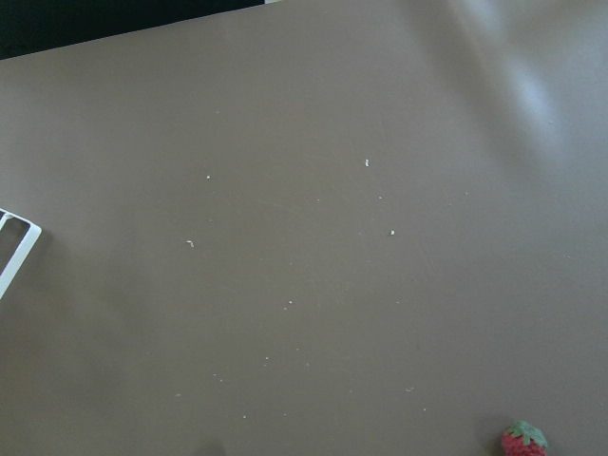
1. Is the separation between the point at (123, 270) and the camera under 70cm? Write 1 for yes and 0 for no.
1
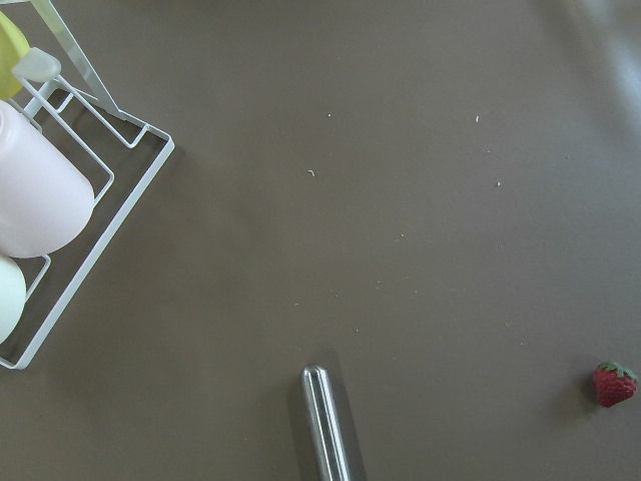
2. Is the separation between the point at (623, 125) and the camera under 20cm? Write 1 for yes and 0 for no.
0
